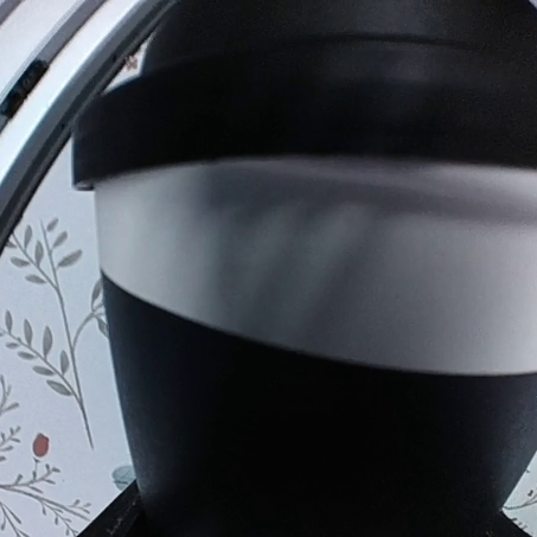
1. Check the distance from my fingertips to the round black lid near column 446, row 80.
95 mm
